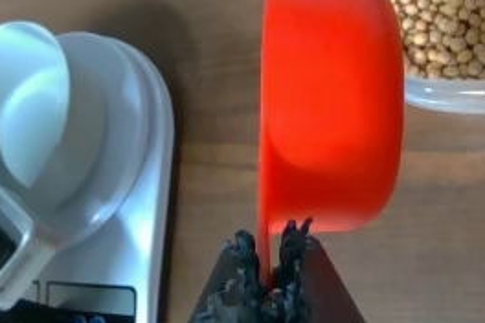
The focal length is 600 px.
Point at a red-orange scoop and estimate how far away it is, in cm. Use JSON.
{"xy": [331, 59], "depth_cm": 9.6}
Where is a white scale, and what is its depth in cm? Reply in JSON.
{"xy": [100, 276], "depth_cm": 34.2}
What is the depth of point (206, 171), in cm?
36.1
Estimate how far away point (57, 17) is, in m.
0.47
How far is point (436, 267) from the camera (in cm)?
28.6
